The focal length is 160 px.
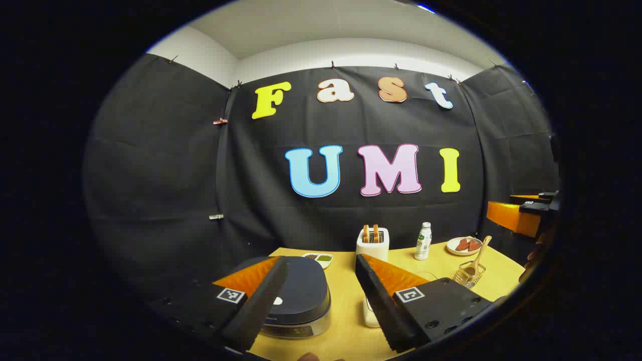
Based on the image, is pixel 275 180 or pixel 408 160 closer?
pixel 408 160

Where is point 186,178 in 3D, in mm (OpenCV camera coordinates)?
(-773, -22, 684)

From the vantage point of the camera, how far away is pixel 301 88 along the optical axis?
3.020ft

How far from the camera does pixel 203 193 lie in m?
0.804

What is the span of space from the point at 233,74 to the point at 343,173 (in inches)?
56.09

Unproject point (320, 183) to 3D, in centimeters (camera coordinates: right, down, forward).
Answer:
(-0.4, 0.7, 88.3)

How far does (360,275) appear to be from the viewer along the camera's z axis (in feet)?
0.376

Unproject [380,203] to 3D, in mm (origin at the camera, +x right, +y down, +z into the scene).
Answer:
(324, 130, 816)

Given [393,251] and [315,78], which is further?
[315,78]

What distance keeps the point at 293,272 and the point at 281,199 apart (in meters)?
0.602

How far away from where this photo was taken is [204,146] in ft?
2.686

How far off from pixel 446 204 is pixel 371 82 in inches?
38.53

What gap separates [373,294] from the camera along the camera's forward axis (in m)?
0.076

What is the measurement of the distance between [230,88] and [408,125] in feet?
4.552

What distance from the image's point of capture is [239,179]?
37.12 inches

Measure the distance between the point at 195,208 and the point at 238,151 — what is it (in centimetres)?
49.5

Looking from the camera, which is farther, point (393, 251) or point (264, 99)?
point (264, 99)

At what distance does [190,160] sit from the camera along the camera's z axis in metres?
0.713

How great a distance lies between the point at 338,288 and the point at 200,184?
3.164ft

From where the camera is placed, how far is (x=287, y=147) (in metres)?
0.912

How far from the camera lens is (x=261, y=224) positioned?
3.010 ft
